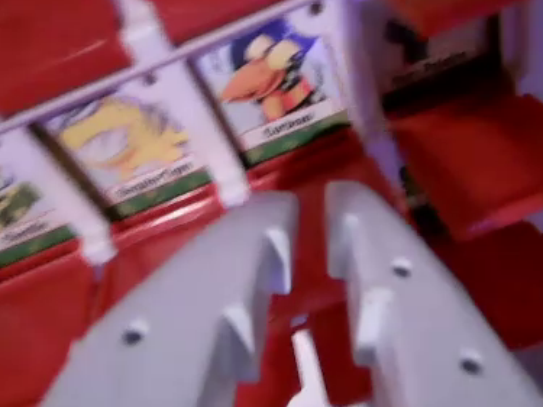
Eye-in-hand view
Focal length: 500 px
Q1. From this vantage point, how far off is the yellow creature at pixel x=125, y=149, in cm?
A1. Approx. 10.3 cm

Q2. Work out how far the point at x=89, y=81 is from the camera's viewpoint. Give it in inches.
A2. Approx. 3.2 in

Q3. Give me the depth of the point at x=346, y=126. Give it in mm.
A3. Approx. 108 mm

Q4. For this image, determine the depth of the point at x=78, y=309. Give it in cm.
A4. Approx. 10.3 cm

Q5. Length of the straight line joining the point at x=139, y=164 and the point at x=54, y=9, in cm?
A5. Approx. 3.9 cm

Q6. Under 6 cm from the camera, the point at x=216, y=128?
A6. No

